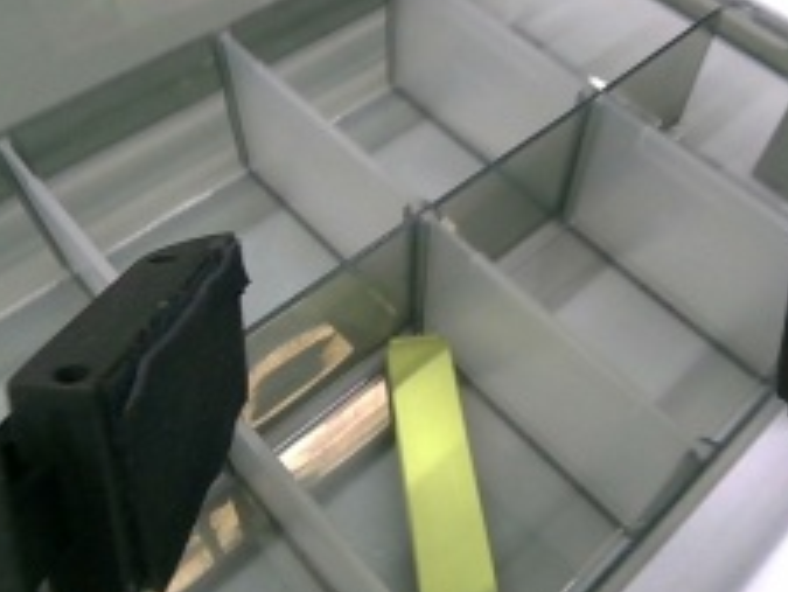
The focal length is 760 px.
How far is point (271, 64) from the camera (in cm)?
17.9
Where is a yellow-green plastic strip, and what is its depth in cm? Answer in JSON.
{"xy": [446, 502], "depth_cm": 13.8}
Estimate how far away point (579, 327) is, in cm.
17.4
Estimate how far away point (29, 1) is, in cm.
22.3
